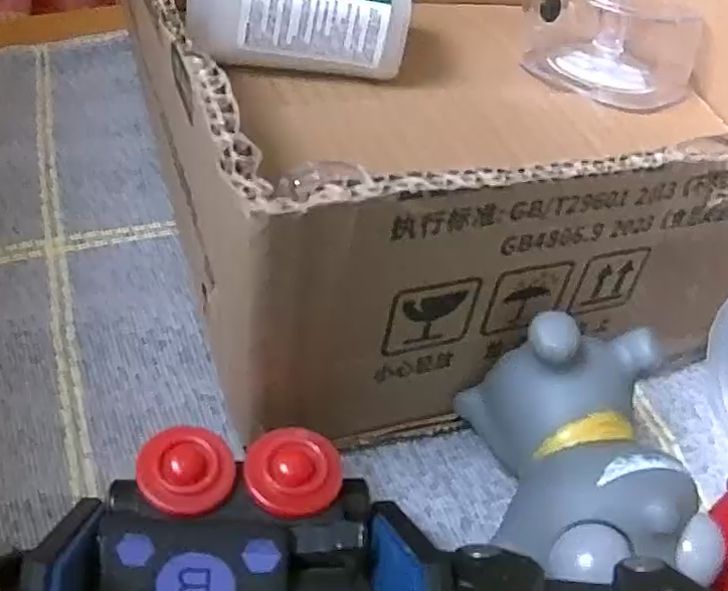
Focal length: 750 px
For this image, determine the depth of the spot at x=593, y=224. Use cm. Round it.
Depth: 15 centimeters.
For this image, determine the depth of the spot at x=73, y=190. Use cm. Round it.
Depth: 24 centimeters.
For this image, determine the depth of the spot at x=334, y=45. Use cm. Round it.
Depth: 27 centimeters.
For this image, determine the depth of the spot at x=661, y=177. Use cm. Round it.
Depth: 15 centimeters.
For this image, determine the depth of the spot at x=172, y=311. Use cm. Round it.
Depth: 20 centimeters.
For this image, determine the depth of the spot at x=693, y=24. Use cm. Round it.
Depth: 29 centimeters.
